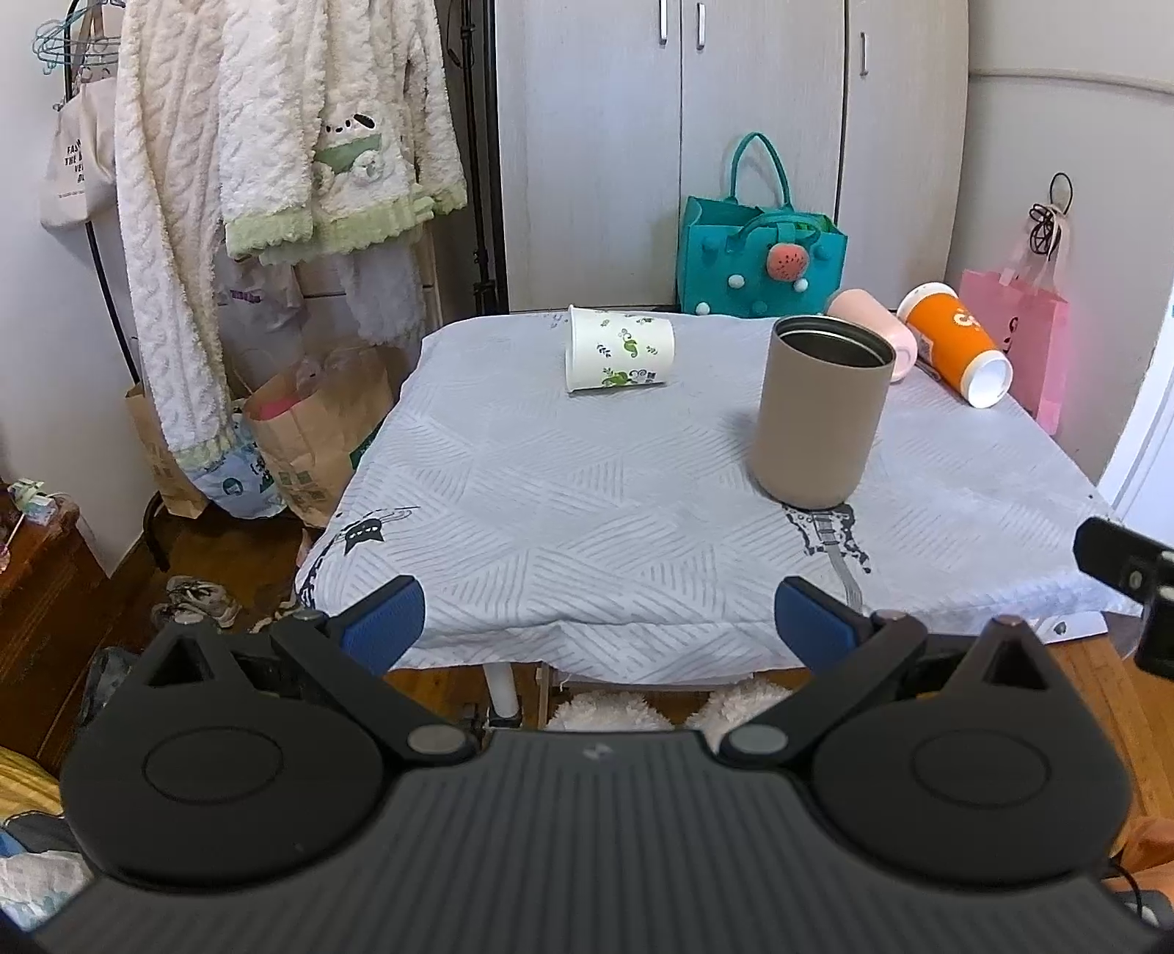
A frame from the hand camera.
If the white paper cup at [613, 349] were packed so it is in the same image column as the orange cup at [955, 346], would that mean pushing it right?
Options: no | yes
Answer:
yes
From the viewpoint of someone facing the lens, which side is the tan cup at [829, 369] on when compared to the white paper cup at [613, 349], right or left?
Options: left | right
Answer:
left
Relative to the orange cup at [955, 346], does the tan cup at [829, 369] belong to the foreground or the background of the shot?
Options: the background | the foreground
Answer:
the foreground
